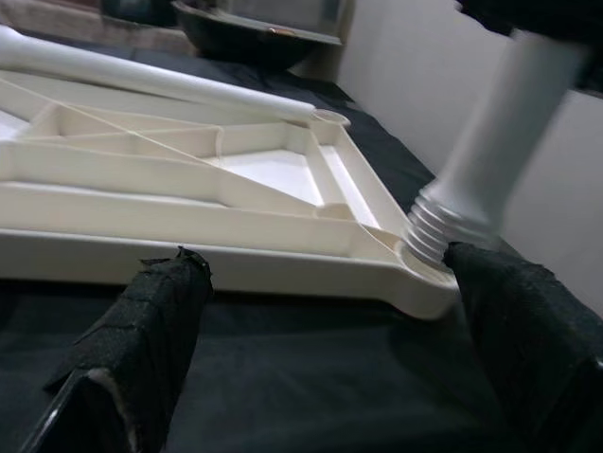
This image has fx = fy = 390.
- Is point [262, 327] or is point [75, 137] the farther one from the camera? Answer in a sentence.
- Between point [262, 327] and point [75, 137], the one lying at greater depth is point [75, 137].
- Please estimate how far point [418, 371] lies from point [310, 389]. No need to be exact. Answer in a sentence.
- Between point [418, 371] and point [310, 389], the distance is 7 centimeters.
- Which object lies further away from the lens, point [285, 209] or point [151, 272]? Answer in a sentence.
- In this photo, of point [285, 209] and point [151, 272], the more distant one is point [285, 209].
- what depth is point [127, 325] at
No need to be exact. Answer in a sentence.
- From where the picture was taken, point [127, 325] is about 7 centimeters away.
- Along the viewing direction, how far away is point [310, 389]? No need to be exact. Answer in a sentence.
- The depth of point [310, 389] is 22 centimeters.
- What's the distance to point [418, 371] from the camera position? No need to be exact. Answer in a sentence.
- From the viewpoint of this photo, point [418, 371] is 24 centimeters away.
- Not the pixel distance, the real one: how far is point [75, 137] from point [285, 209]? No need to be exact. Answer in a sentence.
- Measured point to point, point [75, 137] and point [285, 209] are 19 centimeters apart.
